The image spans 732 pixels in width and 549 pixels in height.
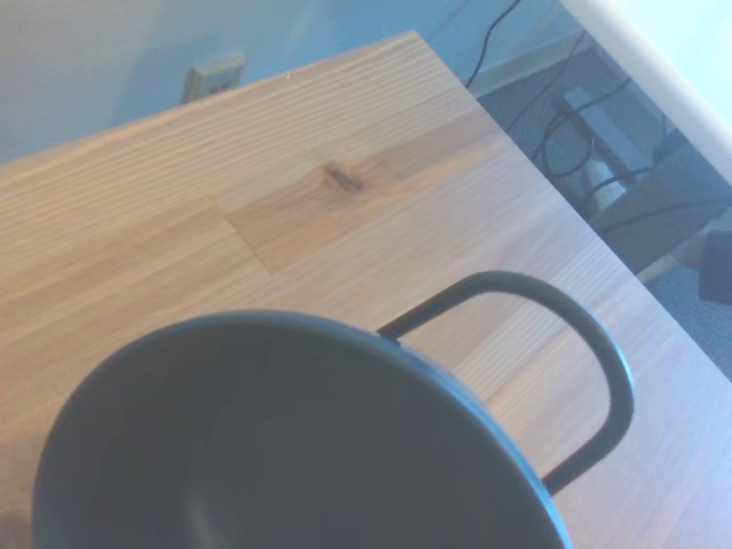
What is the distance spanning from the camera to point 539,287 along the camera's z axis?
144 millimetres

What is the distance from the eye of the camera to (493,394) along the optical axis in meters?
0.300

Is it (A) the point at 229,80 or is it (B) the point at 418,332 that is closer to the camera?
(B) the point at 418,332

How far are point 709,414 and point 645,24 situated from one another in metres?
0.267

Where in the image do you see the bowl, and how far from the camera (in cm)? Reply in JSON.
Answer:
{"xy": [286, 435], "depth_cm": 18.7}

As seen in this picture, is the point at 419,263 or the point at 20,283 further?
the point at 419,263

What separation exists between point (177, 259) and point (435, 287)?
0.374ft

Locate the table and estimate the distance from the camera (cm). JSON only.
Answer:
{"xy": [172, 195], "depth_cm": 28.7}

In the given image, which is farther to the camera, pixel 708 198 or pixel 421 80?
pixel 708 198

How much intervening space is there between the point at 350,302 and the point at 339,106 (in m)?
0.114

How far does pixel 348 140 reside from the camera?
1.131ft

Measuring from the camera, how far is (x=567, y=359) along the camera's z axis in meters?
0.327

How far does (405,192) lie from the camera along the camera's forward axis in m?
0.342

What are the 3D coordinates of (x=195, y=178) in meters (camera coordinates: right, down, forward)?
(-0.071, -0.042, 0.296)

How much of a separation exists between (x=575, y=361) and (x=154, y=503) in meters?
0.207

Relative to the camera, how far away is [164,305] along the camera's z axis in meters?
0.261

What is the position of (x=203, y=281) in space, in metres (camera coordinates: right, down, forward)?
(-0.062, 0.001, 0.273)

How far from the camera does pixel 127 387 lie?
16.3cm

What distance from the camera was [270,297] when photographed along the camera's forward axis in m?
0.281
